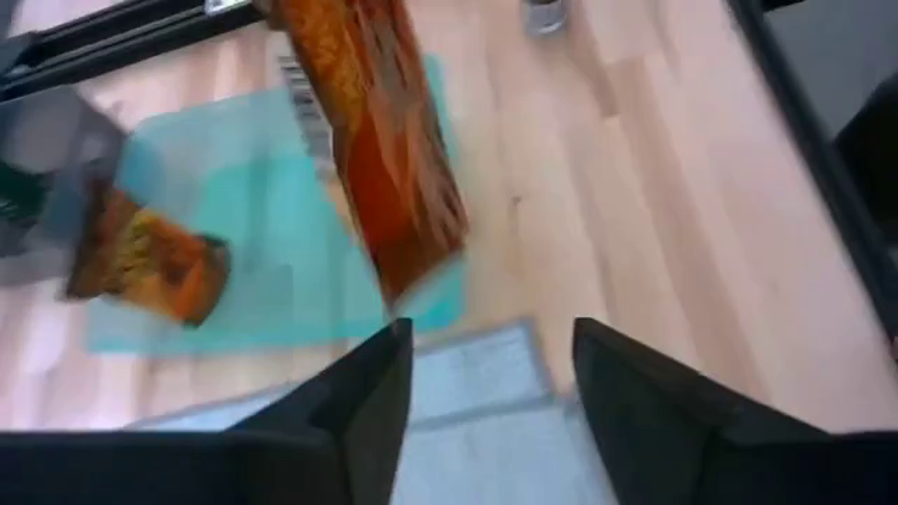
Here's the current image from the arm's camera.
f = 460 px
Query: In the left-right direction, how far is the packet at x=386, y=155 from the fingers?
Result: 2.3 centimetres to the left.
